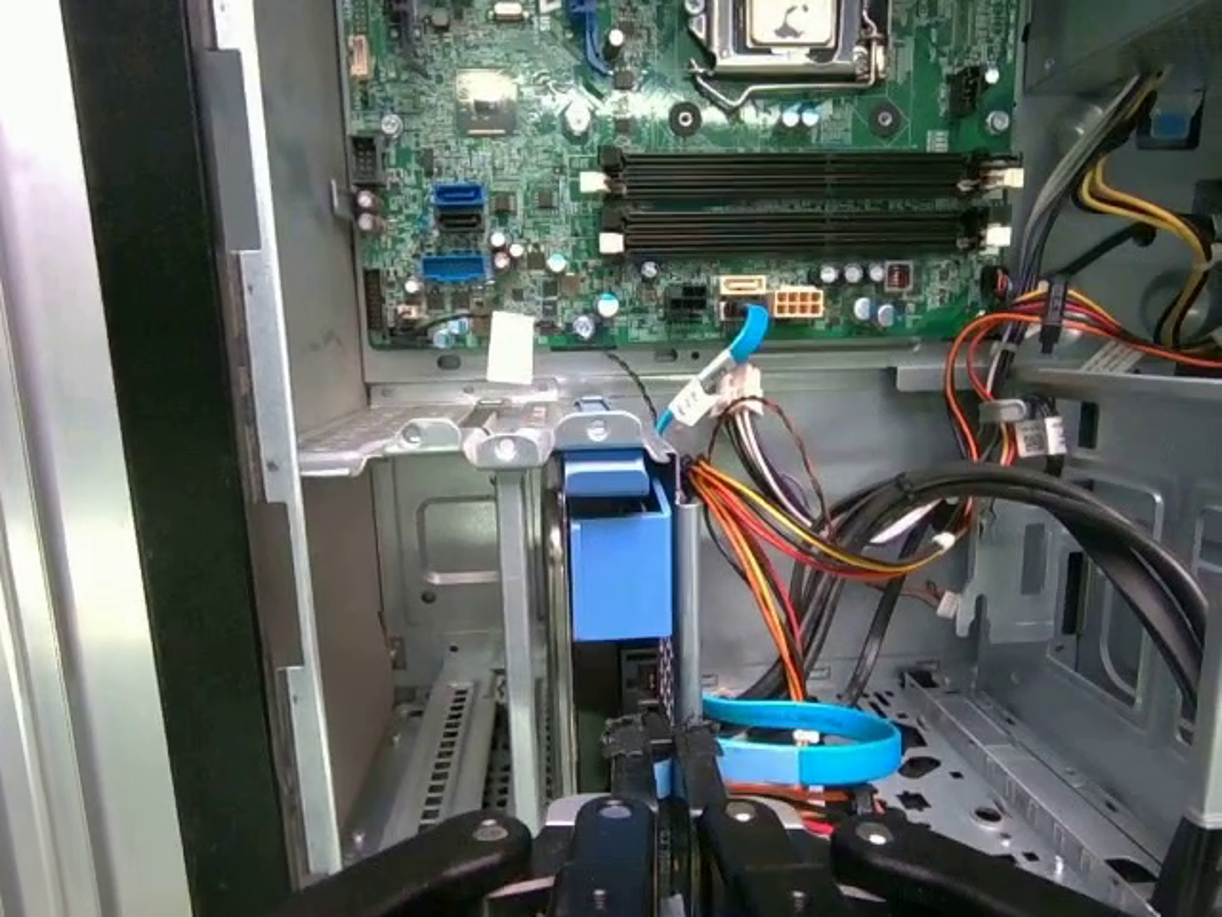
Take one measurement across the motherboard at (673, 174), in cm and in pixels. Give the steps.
Actual span ≈ 24.1 cm
Edges: (352, 174), (1020, 174)
Apparent span = 1020 - 352 = 668 px
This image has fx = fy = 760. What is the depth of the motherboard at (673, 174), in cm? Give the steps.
Depth = focal length · actual span / apparent span = 760 · 24.1 / 668 = 27.4 cm
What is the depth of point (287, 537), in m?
0.142
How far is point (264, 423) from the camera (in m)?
0.137
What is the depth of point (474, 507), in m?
0.311
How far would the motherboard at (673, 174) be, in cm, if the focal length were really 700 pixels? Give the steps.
Depth = focal length · actual span / apparent span = 700 · 24.1 / 668 = 25.3 cm
